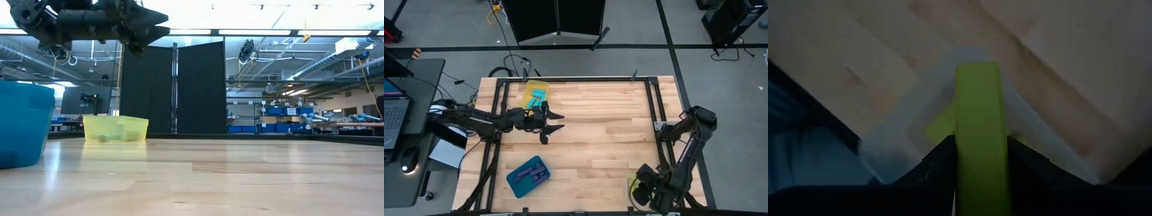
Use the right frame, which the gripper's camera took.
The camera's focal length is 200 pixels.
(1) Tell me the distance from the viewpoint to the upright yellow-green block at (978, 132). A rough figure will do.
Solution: About 89mm.
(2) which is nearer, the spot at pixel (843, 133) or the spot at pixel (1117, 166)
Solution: The spot at pixel (1117, 166).
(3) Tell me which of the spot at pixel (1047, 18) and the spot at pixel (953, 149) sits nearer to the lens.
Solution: The spot at pixel (953, 149).
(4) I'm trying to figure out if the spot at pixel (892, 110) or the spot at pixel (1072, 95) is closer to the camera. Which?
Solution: The spot at pixel (1072, 95).
